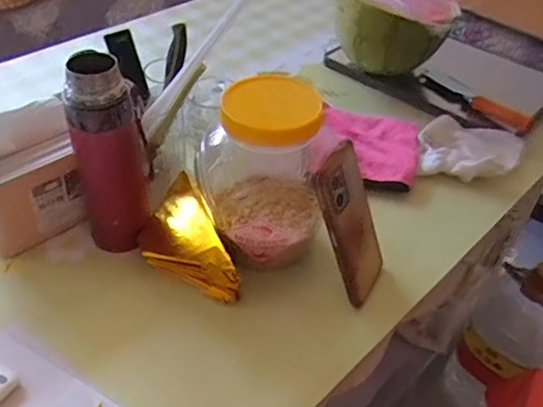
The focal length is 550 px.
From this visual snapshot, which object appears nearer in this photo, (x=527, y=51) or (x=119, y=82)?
(x=119, y=82)

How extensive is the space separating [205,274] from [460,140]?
45.0 cm

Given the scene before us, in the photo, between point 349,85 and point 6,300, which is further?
point 349,85

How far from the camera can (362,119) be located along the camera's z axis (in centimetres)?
79.1

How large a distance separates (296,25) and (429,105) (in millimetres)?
385

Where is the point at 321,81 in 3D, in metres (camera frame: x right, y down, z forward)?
(0.082, -0.202, 0.907)

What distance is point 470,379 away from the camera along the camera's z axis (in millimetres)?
1006

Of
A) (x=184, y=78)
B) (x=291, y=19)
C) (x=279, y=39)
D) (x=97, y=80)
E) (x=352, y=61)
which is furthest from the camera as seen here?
(x=291, y=19)

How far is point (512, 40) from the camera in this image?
4.112 feet

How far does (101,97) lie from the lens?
1.654 feet

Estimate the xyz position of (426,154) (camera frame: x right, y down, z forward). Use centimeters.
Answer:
(21.1, -6.7, 74.5)

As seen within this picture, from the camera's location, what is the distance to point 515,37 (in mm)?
1233

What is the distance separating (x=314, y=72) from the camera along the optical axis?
918 mm

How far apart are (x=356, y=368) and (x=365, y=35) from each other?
0.494m

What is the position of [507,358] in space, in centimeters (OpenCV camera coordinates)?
(38.4, 25.1, 88.8)

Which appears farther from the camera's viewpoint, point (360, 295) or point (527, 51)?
point (527, 51)

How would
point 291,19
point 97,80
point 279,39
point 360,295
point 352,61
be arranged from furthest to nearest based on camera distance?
1. point 291,19
2. point 279,39
3. point 352,61
4. point 360,295
5. point 97,80

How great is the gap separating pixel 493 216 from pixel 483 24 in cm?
72.5

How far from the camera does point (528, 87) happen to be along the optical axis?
40.16 inches

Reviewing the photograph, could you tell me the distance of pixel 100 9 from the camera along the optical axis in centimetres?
144.0

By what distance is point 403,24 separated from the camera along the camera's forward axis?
75.3 centimetres

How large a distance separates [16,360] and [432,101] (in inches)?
26.97

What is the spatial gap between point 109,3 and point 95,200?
106.5 cm
